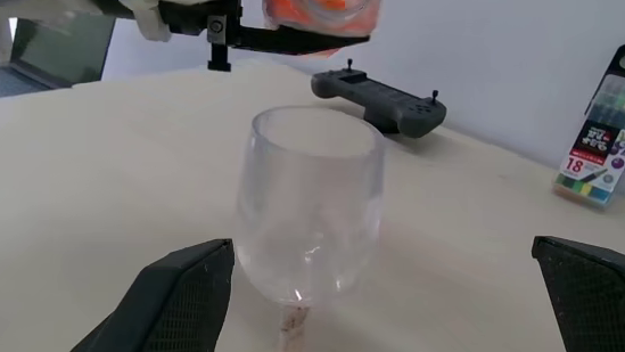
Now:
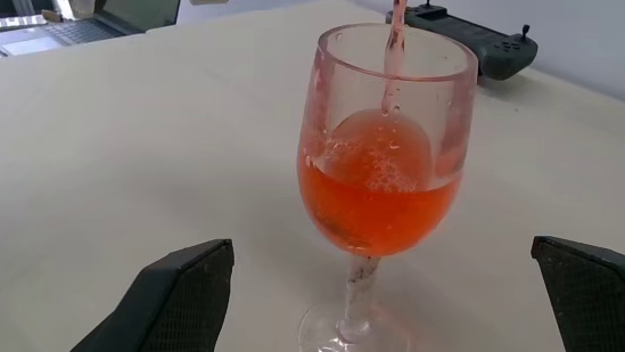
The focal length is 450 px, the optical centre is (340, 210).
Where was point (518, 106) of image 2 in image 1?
[432, 161]
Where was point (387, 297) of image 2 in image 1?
[318, 344]
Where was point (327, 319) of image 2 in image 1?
out of view
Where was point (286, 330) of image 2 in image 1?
out of view
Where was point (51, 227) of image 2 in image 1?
out of view
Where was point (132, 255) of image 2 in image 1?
[62, 316]
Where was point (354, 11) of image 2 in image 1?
[281, 72]
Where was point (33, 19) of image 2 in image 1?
out of view
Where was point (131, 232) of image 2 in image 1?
[60, 293]
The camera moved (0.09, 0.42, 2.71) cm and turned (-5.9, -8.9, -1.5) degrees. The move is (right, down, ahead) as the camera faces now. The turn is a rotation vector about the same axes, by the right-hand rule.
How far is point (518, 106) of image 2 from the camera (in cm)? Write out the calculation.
In image 1: (432, 161)
Lens distortion: small
Corrected for the turn = (432, 161) rotated by (5.9, 8.9, 1.5) degrees = (512, 113)
Shift in y = 113 - 106 = 7 px, too small to triangulate
Estimated depth ~ 54.7 cm
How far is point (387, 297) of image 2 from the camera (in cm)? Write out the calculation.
In image 1: (318, 344)
Lens distortion: small
Corrected for the turn = (318, 344) rotated by (5.9, 8.9, 1.5) degrees = (385, 296)
Shift in x = 385 - 387 = -2 px, too small to triangulate
Estimated depth ~ 29.0 cm
